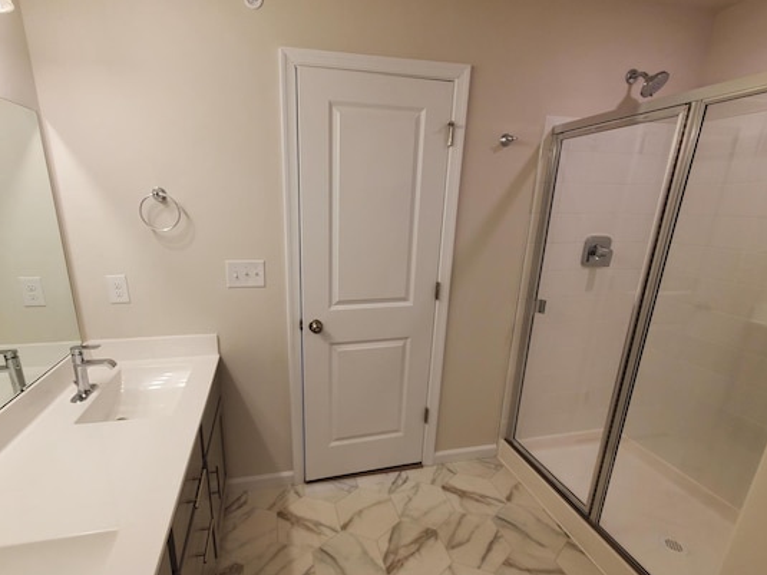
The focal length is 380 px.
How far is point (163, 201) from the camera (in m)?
1.541
